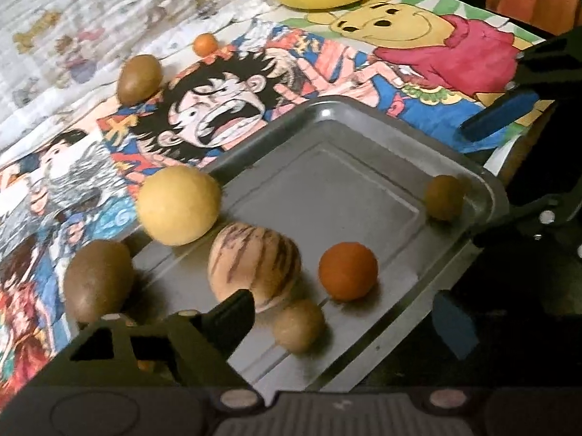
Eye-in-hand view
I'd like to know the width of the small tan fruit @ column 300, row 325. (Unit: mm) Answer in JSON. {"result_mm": 26}
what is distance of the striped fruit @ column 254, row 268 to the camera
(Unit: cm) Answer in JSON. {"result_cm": 18.0}
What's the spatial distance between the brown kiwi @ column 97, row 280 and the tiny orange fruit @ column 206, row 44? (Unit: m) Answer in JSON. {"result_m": 0.349}
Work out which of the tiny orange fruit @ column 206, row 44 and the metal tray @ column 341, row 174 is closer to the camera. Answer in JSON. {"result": "metal tray"}
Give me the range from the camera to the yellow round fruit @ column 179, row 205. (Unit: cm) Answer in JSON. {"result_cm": 21.6}
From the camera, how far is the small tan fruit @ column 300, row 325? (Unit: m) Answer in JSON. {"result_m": 0.178}
